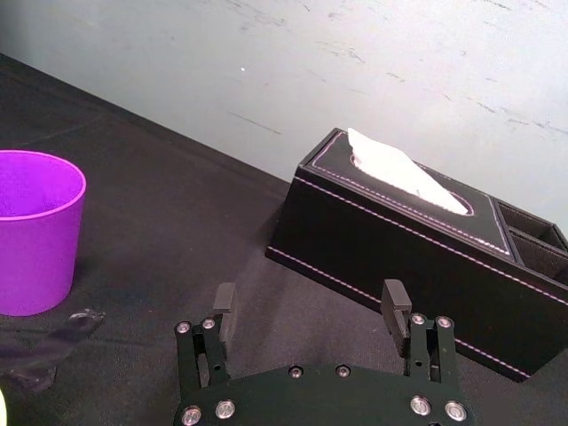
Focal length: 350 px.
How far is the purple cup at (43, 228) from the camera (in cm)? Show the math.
Real size ≈ 9.3 cm
Edge pixels: (43, 153), (43, 311)
Apparent size = 311 − 153 = 158 px
Distance from the camera = focal length × real size ÷ apparent size = 350 × 9.3 ÷ 158 = 20.6 cm
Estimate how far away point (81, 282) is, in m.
0.235
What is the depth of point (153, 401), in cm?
19.0
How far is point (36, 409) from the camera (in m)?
0.170
